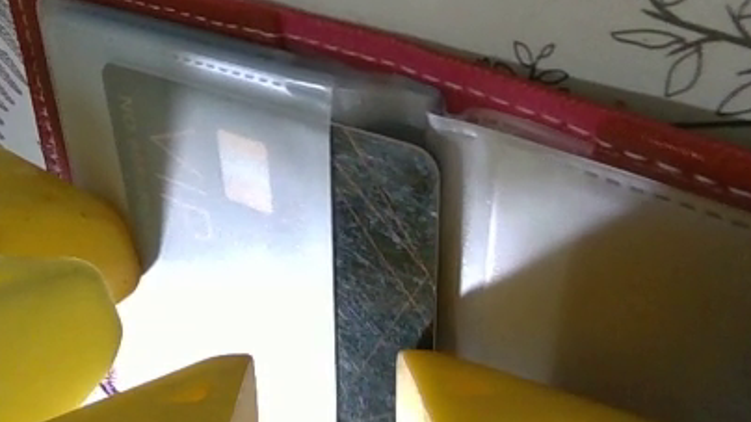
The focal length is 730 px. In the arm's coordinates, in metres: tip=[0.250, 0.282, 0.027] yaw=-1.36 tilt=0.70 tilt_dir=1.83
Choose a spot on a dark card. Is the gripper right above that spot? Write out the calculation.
Dark card: at (383, 224)
Where the gripper would land: (371, 346)
Gap right in the picture ~ 0.001 m
Gap up in the picture ~ 0.021 m
Picture right, in the arm's axes = (cos(yaw), sin(yaw)) = (cos(-1.36), sin(-1.36)) = (0.209, -0.978)
Picture up, in the arm's axes = (-sin(yaw), cos(yaw)) = (0.978, 0.209)
Move = gap right * picture right + gap up * picture up = 0.001 * (0.209, -0.978) + 0.021 * (0.978, 0.209) = (0.021, 0.003) m
New position = tip + move = (0.250, 0.282) + (0.021, 0.003) = (0.271, 0.285) m
Length of the move = sqrt(0.021**2 + 0.003**2) = 0.021 m
Lined up (within 0.02 m)? 0.021 >= 0.02, so no
